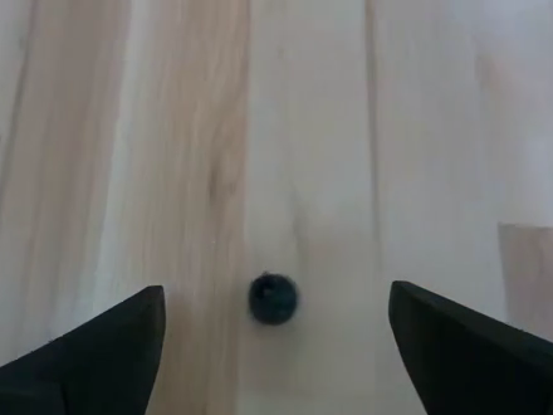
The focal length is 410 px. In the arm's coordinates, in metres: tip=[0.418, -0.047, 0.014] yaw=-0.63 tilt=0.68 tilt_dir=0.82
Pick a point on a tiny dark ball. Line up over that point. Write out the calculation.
Tiny dark ball: at (272, 298)
Going straight down, the gripper lands at: (267, 308)
Offset right in the picture ≈ 0.002 m
Offset up in the picture ≈ 0.003 m
Picture right, in the arm's axes = (cos(yaw), sin(yaw)) = (cos(-0.63), sin(-0.63)) = (0.808, -0.589)
Picture up, in the arm's axes = (-sin(yaw), cos(yaw)) = (0.589, 0.808)
Move = offset right * picture right + offset up * picture up = 0.002 * (0.808, -0.589) + 0.003 * (0.589, 0.808) = (0.003, 0.001) m
New position = tip + move = (0.418, -0.047) + (0.003, 0.001) = (0.421, -0.046) m
Length of the move = sqrt(0.003^2 + 0.001^2) = 0.003 m
Lined up before moving (within 0.02 m)? 0.003 < 0.02, so yes
